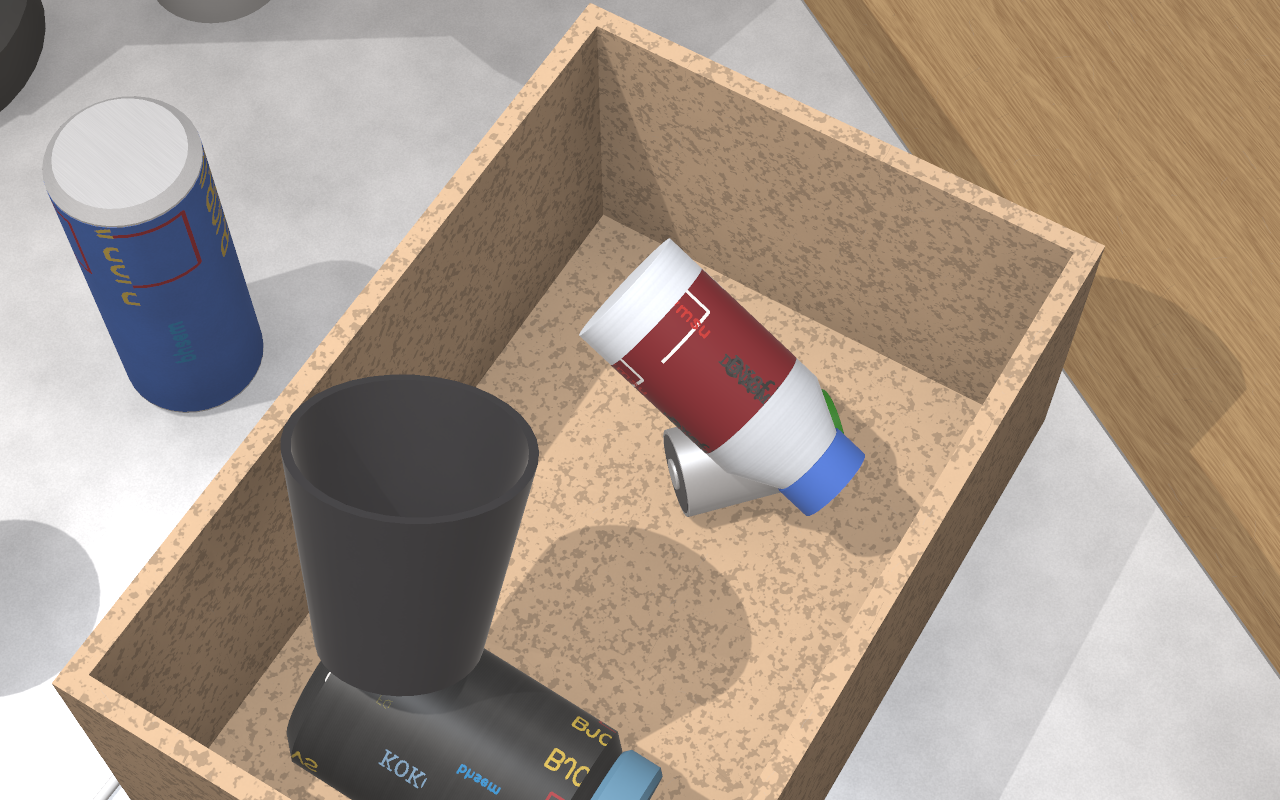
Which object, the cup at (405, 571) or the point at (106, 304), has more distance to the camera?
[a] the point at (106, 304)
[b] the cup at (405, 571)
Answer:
a
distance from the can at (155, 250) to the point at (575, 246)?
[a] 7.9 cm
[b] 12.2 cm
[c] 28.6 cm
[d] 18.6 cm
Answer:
d
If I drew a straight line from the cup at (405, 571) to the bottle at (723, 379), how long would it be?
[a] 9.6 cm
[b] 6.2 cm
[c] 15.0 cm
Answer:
c
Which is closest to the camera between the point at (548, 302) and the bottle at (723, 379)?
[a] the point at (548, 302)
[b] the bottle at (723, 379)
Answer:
b
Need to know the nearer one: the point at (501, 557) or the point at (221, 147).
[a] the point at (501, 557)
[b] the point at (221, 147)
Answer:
a
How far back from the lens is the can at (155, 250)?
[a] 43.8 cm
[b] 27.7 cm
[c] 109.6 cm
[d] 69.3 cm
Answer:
d
